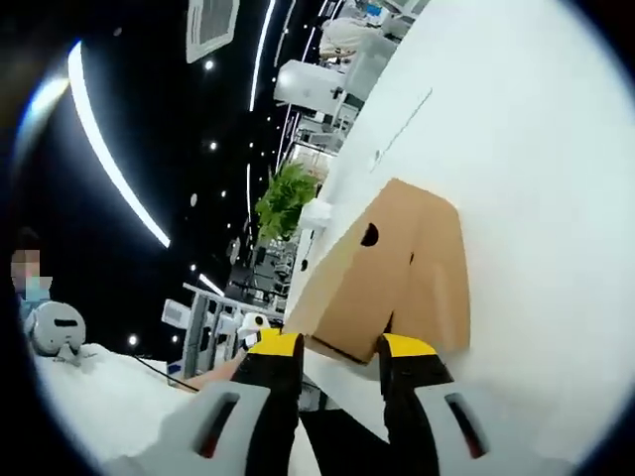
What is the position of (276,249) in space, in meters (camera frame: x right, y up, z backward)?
(-1.817, -0.233, -6.618)

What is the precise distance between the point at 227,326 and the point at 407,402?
8.751ft

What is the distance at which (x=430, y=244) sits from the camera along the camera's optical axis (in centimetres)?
16.1

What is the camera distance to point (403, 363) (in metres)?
0.077

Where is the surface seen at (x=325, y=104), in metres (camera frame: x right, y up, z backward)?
(-0.171, 3.580, -4.591)

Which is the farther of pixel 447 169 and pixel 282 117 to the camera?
pixel 282 117

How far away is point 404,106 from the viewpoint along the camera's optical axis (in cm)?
42.7

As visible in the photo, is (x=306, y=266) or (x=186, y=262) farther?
(x=186, y=262)

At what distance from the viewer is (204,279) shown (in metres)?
3.778

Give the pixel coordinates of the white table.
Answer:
(536, 179)

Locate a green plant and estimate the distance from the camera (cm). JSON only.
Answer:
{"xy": [286, 198], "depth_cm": 83.6}

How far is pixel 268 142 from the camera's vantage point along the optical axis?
568.4 centimetres

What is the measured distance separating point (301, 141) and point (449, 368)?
21.340ft

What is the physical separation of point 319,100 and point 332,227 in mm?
5190

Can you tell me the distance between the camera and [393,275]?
0.442ft

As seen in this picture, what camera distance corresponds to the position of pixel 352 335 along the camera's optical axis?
0.368ft

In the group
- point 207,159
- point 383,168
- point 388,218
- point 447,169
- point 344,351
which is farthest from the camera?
point 207,159

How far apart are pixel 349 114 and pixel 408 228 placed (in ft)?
15.337

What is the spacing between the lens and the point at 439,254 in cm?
16.2
